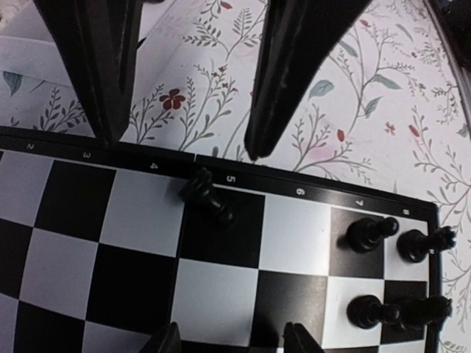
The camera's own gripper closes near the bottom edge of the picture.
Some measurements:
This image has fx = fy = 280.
How much more forward travel do the fingers need to be level with the chessboard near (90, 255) in metres?

~0.018 metres

How far must the arm move sideways so the gripper is aligned with the chessboard in metres?

left 0.056 metres

Which direction along the image's vertical axis must the gripper shift to point at the chessboard?

up

